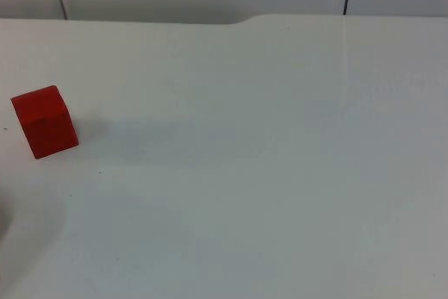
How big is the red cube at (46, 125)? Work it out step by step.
Actual size ≈ 6.7 cm
Edges: (34, 90), (56, 152)
Size in the image = sqrt((56 - 34)^2 + (152 - 90)^2) = 66 px
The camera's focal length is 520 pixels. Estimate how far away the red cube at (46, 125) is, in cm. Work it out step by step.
Depth = focal length * actual size / size in the image = 520 * 6.7 / 66 = 52.8 cm
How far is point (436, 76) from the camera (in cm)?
62.2
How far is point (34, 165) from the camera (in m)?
0.557
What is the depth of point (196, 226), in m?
0.493
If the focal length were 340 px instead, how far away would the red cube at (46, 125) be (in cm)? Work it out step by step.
Depth = focal length * actual size / size in the image = 340 * 6.7 / 66 = 34.5 cm
